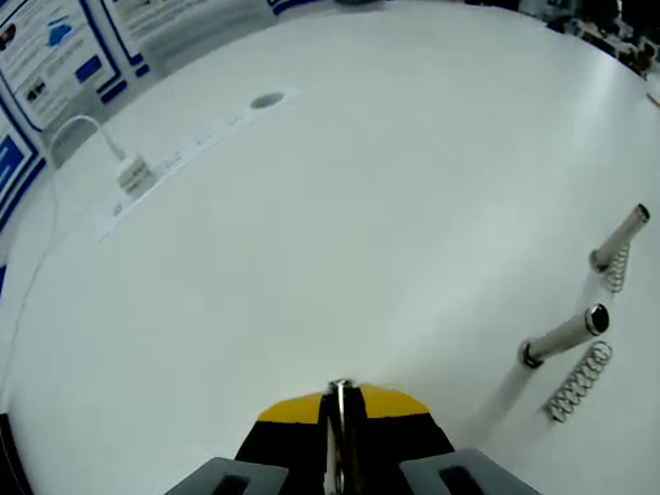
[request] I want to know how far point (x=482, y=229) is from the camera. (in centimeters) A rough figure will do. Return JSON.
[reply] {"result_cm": 15}
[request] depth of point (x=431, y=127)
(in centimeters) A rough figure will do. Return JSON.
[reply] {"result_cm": 21}
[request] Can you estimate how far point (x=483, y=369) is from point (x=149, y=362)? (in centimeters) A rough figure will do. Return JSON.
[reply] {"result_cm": 20}
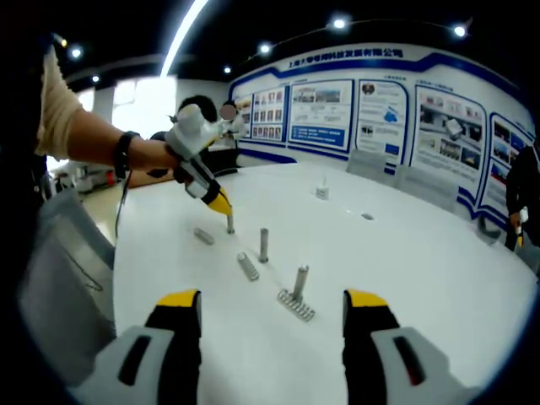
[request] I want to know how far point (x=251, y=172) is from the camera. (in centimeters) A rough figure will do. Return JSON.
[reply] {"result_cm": 84}
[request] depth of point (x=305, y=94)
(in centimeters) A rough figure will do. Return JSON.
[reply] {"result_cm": 235}
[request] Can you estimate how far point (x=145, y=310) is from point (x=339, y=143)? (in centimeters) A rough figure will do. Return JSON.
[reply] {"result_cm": 252}
